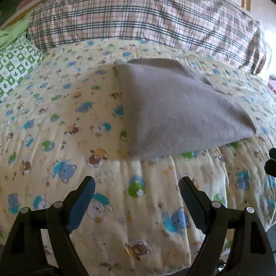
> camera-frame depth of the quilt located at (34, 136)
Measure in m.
around 0.188 meters
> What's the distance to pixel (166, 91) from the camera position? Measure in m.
around 0.194 meters
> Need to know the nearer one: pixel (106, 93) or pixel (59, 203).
pixel (59, 203)
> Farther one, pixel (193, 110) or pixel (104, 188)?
pixel (193, 110)
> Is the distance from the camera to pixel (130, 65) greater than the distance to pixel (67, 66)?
nope
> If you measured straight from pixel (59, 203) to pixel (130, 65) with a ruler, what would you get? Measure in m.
around 0.284 meters
